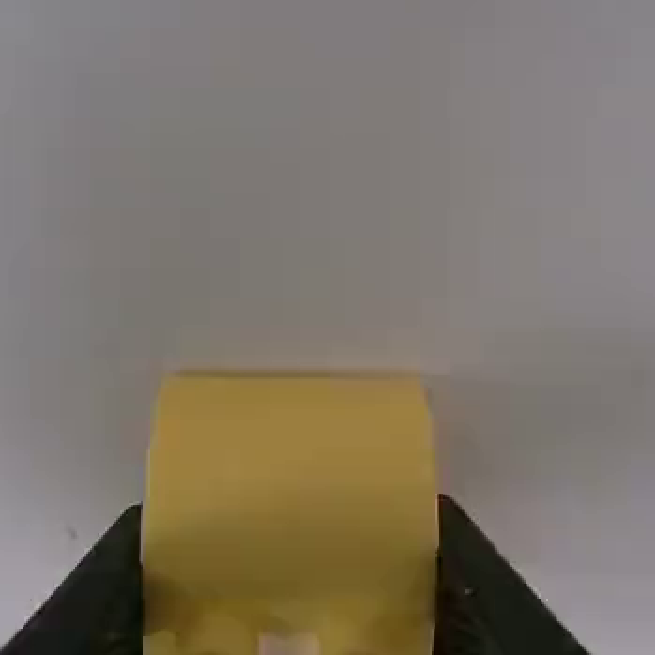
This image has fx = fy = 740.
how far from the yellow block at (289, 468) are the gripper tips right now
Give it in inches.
About 0.8 inches
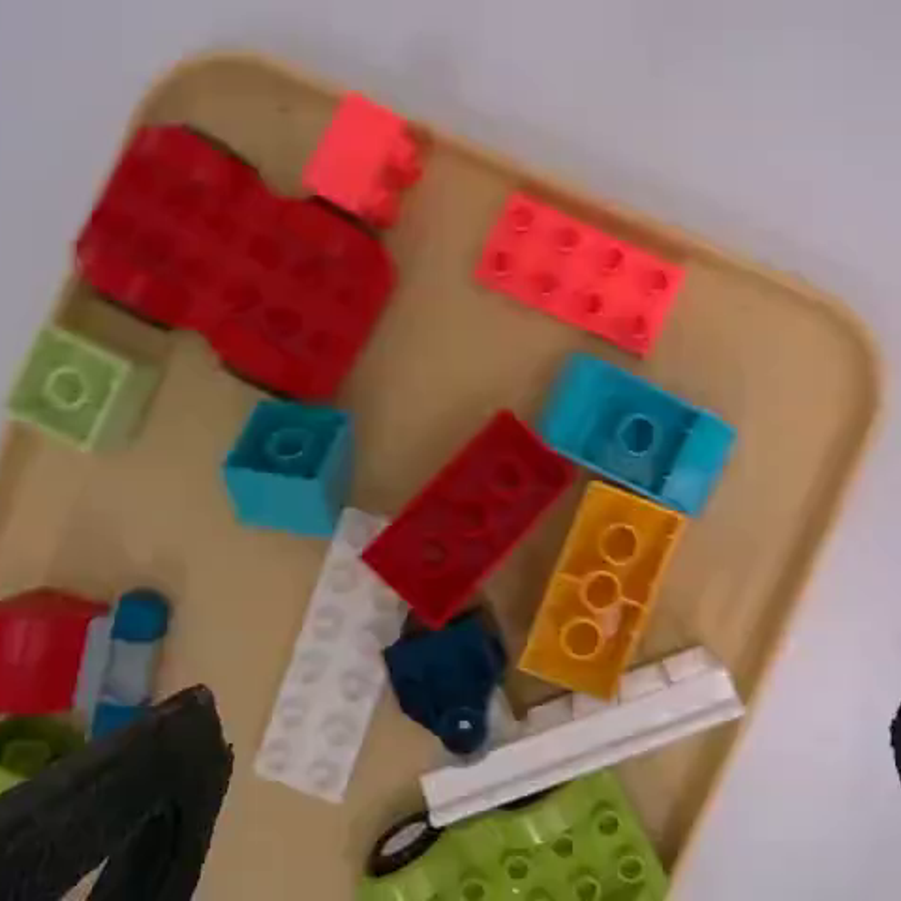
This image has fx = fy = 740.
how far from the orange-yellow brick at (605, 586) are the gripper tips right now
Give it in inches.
About 5.5 inches
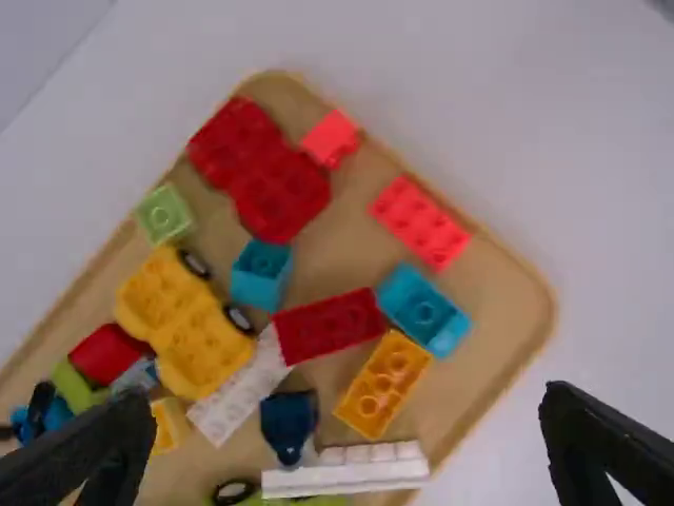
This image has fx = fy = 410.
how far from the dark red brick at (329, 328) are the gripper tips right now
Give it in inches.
About 6.2 inches
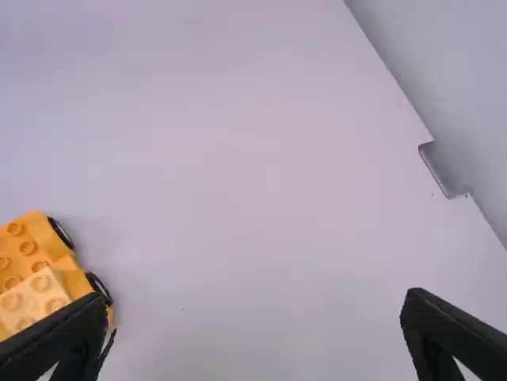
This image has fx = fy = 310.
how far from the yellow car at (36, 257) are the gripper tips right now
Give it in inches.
About 7.0 inches
